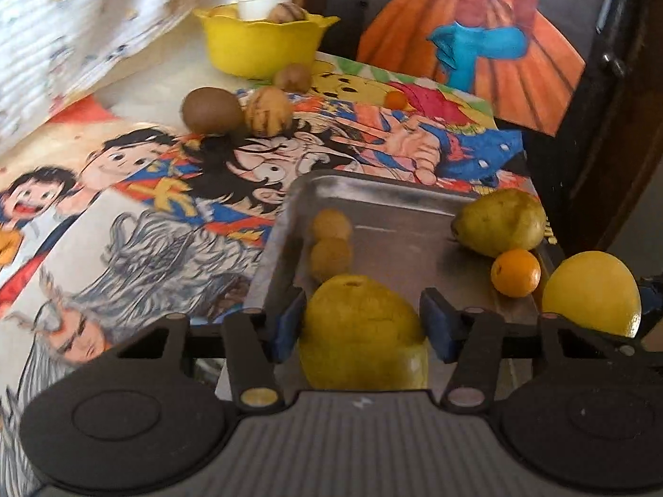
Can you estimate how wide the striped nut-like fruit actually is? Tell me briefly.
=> 0.050m
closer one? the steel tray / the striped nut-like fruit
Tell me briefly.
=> Going with the steel tray.
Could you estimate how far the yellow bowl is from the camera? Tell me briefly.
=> Approximately 0.417m.
